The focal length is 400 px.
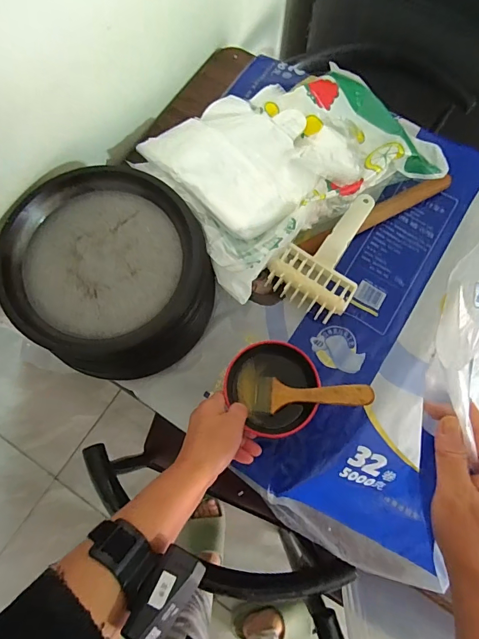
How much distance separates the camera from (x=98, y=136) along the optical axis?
575mm

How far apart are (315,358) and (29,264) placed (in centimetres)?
39.8

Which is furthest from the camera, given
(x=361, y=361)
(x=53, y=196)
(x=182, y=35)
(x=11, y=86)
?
(x=182, y=35)

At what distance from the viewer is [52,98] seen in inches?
18.63

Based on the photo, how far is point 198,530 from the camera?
1.122m

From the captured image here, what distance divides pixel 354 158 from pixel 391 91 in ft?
1.270

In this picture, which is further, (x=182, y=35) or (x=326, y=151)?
(x=182, y=35)

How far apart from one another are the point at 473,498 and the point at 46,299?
47.9cm

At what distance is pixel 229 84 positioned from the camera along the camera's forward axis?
679 mm

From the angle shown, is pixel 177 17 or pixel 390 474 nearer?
pixel 390 474

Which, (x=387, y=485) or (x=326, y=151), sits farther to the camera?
(x=326, y=151)

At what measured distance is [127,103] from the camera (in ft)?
1.924

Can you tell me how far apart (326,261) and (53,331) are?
36.9 cm

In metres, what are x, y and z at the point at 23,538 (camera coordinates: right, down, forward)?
(-0.649, 0.657, 1.191)

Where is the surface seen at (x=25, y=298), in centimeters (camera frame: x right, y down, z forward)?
(-26.0, -2.6, 48.3)

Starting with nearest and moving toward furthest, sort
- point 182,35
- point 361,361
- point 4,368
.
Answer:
point 361,361 → point 182,35 → point 4,368

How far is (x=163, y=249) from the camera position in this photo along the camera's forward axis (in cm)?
50.0

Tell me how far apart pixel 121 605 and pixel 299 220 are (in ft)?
1.440

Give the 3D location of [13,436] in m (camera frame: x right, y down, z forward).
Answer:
(-0.721, 0.373, 1.263)

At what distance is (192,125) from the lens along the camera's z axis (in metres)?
0.586

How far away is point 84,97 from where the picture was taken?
51.3cm

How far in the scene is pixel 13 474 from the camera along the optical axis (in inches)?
48.51

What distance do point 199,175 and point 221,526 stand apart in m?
1.028
